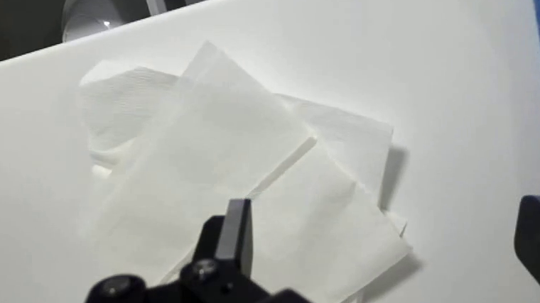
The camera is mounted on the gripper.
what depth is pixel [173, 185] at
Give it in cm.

32.5

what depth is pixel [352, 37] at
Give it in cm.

24.9

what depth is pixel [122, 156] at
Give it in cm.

33.7

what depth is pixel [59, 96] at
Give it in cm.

35.2

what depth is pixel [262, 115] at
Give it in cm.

27.6

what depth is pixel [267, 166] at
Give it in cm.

28.9

